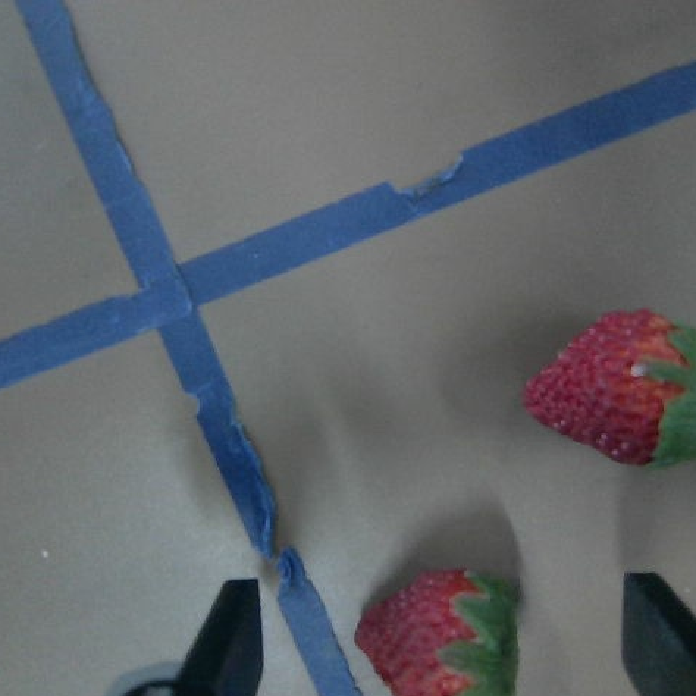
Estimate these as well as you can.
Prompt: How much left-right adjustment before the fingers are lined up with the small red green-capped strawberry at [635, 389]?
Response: right: 34 millimetres

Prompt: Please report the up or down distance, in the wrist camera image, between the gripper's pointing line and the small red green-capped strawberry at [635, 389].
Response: up: 54 millimetres

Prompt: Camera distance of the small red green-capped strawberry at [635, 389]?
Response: roughly 127 millimetres

